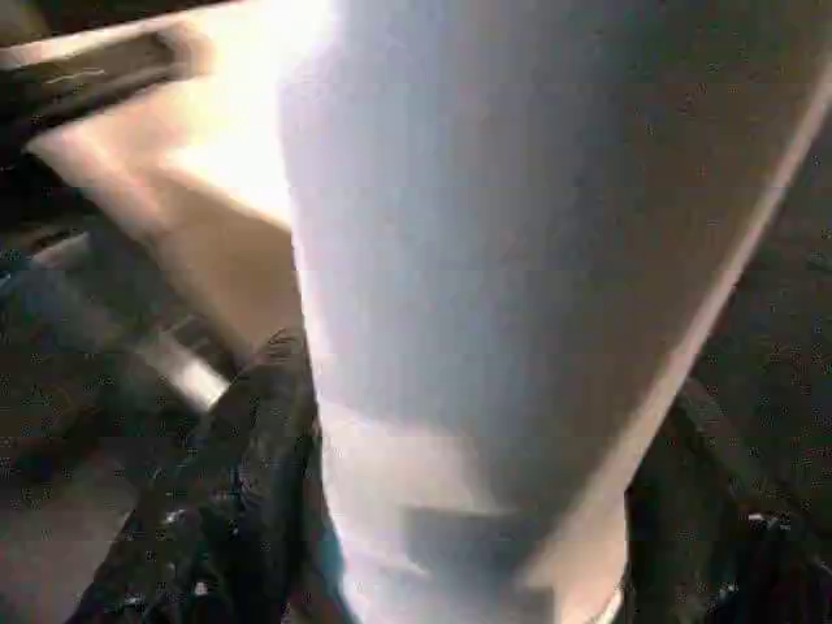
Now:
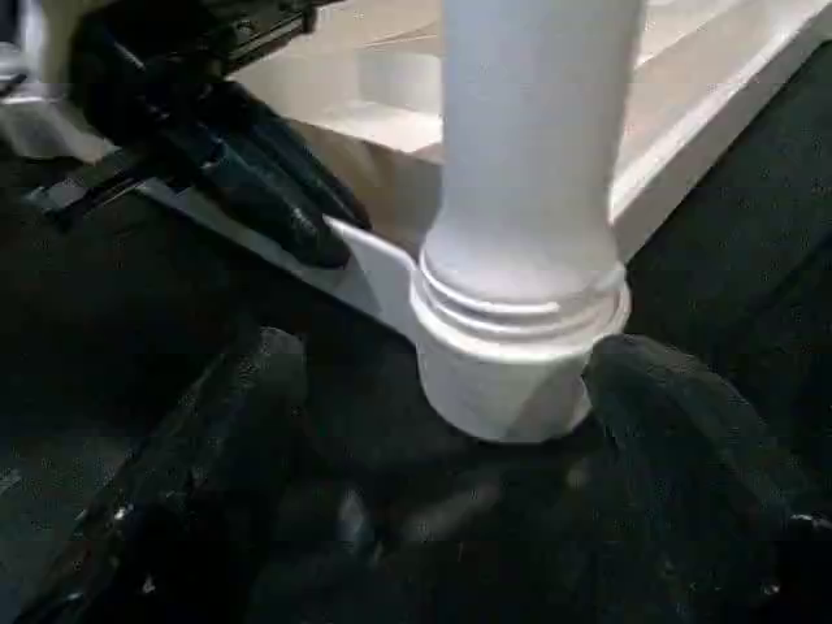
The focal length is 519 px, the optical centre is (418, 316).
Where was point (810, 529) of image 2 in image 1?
on the gripper
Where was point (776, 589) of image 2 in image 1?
on the gripper
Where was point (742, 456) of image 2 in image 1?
on the gripper
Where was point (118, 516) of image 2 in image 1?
on the gripper
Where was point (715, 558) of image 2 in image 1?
on the gripper
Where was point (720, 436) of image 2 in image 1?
on the gripper
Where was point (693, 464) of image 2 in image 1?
on the gripper
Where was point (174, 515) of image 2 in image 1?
on the gripper
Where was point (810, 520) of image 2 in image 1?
on the gripper
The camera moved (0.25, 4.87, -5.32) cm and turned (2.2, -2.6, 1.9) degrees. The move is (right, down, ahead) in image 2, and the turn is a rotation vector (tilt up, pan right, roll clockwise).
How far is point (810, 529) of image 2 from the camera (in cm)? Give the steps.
Match in image 1: it moves with the camera, so can't triangulate
Depth by eye ≈ 5.9 cm
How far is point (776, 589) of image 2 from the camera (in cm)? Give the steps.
Match in image 1: it moves with the camera, so can't triangulate
Depth by eye ≈ 6.1 cm
